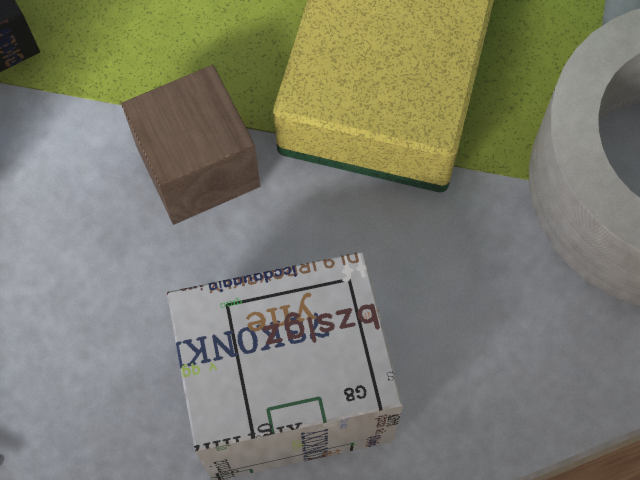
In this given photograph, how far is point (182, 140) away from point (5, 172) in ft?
0.292

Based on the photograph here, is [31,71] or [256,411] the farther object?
[31,71]

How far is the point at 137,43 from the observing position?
47.6cm

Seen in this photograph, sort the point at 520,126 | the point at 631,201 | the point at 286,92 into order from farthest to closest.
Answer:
the point at 520,126 → the point at 286,92 → the point at 631,201

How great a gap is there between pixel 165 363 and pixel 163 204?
0.218ft

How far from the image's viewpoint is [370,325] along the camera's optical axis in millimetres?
366

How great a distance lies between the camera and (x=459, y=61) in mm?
430

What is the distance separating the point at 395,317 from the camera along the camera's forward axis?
1.413ft

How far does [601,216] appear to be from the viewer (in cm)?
39.3

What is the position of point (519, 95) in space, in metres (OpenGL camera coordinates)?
(0.085, 0.062, -0.466)

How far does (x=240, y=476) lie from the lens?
16.06 inches

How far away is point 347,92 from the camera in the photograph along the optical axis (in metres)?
0.425

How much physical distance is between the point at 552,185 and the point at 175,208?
0.147 m

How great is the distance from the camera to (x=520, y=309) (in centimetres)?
43.2

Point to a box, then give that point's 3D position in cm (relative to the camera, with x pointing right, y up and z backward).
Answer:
[285, 366], at (-1.1, -4.2, -36.1)

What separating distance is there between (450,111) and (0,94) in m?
0.194

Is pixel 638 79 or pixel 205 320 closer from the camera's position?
pixel 205 320

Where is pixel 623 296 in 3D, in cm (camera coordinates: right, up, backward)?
(11.9, -2.2, -42.8)
